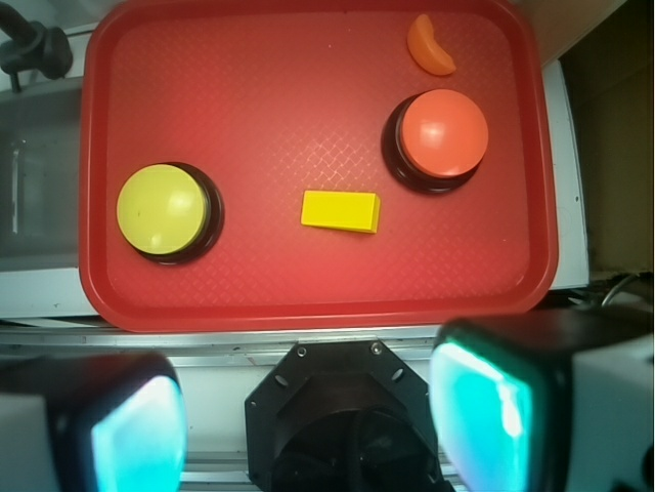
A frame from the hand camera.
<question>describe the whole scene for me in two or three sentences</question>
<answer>a red tray seen from above holds two round dome-topped buttons on dark bases, one yellow-green and one orange-red, along with a yellow block and a small curved orange piece. the gripper's two fingers, with glowing teal faces, show at the bottom edge on either side of a black mount. there's a grey basin with a dark fixture off to the left.</answer>
<question>please estimate depth for the spot at (575, 248)
Use a full sentence.</question>
<answer>By my estimate, the spot at (575, 248) is 11.8 inches from the camera.</answer>
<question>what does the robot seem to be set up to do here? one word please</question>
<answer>manipulation</answer>
<question>From this vantage point, how far off is the yellow button at (162, 208)? Use a full sentence.</question>
<answer>The z-distance from the camera to the yellow button at (162, 208) is 10.0 inches.</answer>
<question>Distance from camera to the spot at (431, 32): does it exceed 20 inches?</question>
<answer>No.</answer>
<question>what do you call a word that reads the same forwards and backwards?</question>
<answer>a palindrome</answer>
<question>the depth at the spot at (29, 197)? Use a full sentence.</question>
<answer>The camera sees the spot at (29, 197) at a depth of 12.0 inches.</answer>
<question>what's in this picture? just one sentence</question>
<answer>it's a top-down view of a red tray with two push buttons, a yellow block and a small orange curved piece on it, with parts of a gripper at the bottom.</answer>
